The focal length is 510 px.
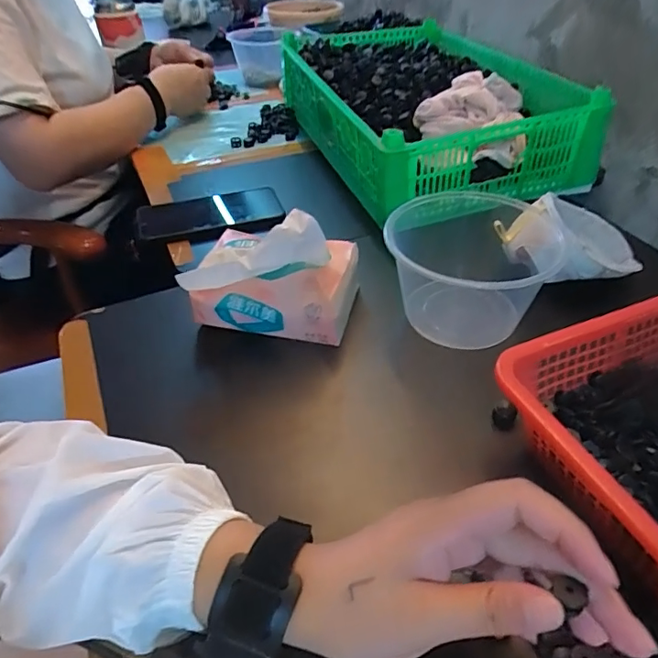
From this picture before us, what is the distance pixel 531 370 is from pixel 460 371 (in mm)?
173

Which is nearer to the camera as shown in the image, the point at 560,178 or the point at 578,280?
the point at 578,280

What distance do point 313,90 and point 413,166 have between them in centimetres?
25.3

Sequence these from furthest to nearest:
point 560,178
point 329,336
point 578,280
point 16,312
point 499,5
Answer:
point 16,312 > point 499,5 > point 560,178 > point 578,280 > point 329,336

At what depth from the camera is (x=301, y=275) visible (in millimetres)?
425

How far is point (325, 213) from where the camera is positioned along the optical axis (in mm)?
660

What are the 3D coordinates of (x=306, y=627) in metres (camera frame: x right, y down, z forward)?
(-0.010, 0.131, 0.222)

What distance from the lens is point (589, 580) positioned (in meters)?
0.197

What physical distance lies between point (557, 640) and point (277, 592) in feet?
0.496

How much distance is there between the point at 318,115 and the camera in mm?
749

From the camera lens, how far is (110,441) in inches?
12.03

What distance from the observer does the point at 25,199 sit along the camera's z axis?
744 millimetres

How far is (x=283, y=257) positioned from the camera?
15.83 inches

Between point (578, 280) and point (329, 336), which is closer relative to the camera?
point (329, 336)

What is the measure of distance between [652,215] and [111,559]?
2.317 feet

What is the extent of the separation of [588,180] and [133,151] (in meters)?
0.635

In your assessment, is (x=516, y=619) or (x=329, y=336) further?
(x=329, y=336)

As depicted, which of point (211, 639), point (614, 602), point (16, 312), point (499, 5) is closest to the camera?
point (614, 602)

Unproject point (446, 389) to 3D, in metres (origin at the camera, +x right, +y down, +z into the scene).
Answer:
(0.122, 0.062, 0.522)

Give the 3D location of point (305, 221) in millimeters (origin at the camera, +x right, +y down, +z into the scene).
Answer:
(-18, -85, 401)

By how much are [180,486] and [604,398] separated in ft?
0.921

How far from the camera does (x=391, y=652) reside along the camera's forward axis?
0.691 feet

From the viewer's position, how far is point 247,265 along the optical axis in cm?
39.4
